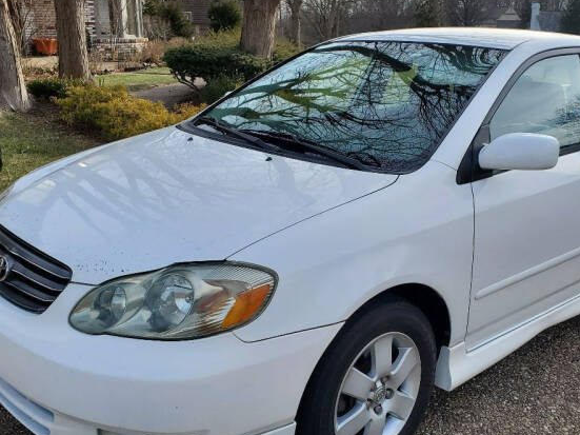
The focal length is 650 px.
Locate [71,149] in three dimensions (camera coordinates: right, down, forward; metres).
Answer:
(-2.67, -0.84, 8.03)

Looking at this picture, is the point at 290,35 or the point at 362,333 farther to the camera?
the point at 290,35

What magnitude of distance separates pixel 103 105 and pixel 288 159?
668 cm

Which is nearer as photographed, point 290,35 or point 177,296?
point 177,296

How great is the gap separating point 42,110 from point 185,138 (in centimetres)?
774

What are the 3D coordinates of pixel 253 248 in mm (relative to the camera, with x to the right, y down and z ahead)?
(-119, 99, 2110)

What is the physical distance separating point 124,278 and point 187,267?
21 centimetres

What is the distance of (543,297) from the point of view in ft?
10.2

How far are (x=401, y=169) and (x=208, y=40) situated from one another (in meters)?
13.0

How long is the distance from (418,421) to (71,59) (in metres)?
10.3

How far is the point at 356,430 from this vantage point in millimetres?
2380

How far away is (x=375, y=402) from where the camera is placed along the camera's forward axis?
2.43 metres

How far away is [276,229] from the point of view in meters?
2.18

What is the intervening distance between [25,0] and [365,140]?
18.4 m

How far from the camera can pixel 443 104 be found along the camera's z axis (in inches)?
113

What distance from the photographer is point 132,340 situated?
201 cm

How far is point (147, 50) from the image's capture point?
2256 cm

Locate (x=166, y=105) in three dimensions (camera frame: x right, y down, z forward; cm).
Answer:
(-235, -214, 1251)

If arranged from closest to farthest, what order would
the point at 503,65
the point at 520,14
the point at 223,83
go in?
the point at 503,65 < the point at 223,83 < the point at 520,14

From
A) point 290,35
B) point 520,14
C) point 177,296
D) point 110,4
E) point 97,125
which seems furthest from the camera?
point 520,14

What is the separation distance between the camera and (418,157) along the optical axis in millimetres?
2621

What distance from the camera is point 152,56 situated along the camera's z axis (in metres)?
22.1

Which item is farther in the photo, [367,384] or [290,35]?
[290,35]
